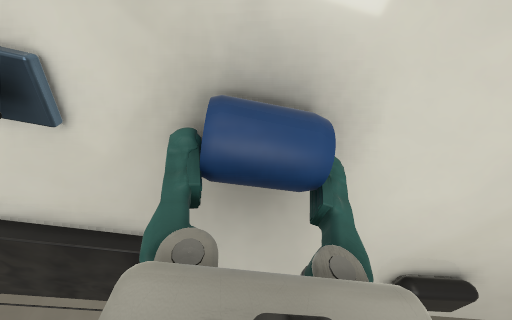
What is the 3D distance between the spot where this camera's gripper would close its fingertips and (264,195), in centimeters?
5.6

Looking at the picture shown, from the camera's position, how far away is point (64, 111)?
0.12 m

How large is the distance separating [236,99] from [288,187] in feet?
0.16

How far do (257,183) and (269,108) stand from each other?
0.04m

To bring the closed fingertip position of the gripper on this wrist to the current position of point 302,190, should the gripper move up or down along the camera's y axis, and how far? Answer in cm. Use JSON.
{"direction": "down", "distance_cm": 1.7}

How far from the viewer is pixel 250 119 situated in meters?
0.09

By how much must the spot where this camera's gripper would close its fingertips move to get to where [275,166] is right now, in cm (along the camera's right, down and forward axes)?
(0.7, 0.5, -3.2)

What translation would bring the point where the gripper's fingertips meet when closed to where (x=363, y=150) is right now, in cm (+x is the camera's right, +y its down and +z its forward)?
(7.3, -0.5, 1.9)

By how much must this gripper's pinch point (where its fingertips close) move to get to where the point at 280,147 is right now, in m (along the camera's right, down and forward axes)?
(0.009, -0.003, -0.034)

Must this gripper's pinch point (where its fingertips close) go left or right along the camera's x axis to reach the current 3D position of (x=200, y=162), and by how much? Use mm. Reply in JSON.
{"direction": "left", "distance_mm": 26}

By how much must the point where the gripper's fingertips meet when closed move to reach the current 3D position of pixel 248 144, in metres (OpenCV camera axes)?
(-0.005, -0.005, -0.036)

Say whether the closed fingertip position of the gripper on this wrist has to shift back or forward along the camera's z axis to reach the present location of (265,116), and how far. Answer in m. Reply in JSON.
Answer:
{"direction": "back", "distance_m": 0.032}

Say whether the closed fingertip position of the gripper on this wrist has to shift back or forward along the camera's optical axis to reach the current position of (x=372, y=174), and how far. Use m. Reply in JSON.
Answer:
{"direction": "forward", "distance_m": 0.033}

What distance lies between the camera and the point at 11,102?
11.1 centimetres

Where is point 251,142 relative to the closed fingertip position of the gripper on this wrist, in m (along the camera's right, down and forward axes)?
(-0.003, -0.005, -0.036)

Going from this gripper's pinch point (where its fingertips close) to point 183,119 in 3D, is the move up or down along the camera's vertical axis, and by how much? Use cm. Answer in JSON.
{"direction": "up", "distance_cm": 2.3}

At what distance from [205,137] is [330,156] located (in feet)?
0.18

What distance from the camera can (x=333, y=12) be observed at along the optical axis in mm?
94

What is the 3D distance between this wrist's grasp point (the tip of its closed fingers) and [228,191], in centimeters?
5.7

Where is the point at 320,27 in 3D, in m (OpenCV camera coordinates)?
(0.031, -0.063, 0.097)
